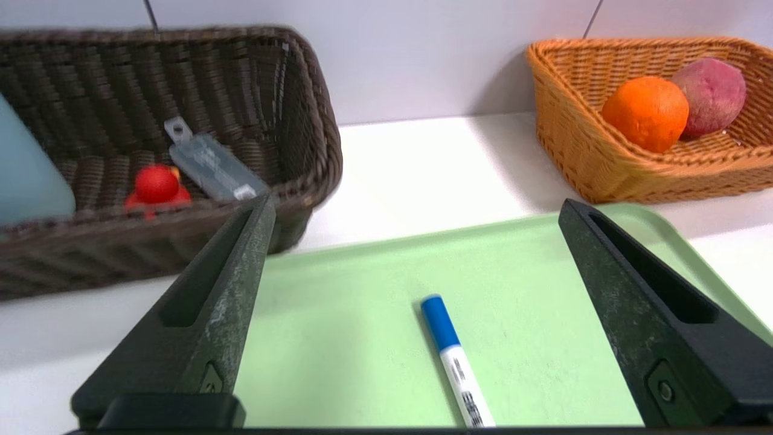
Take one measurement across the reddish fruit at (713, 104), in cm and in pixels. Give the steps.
Real size ≈ 7.8 cm
Endpoints: (703, 58), (719, 131)
Size in the image = sqrt((719 - 703)^2 + (131 - 58)^2) = 75 px
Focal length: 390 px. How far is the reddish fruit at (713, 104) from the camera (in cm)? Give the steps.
Distance = focal length * real size / size in the image = 390 * 7.8 / 75 = 40.6 cm
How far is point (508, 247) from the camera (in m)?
0.323
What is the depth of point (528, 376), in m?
0.257
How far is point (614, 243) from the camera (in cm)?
9.7
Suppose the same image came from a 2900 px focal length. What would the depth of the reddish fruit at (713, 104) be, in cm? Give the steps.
Distance = focal length * real size / size in the image = 2900 * 7.8 / 75 = 301.6 cm
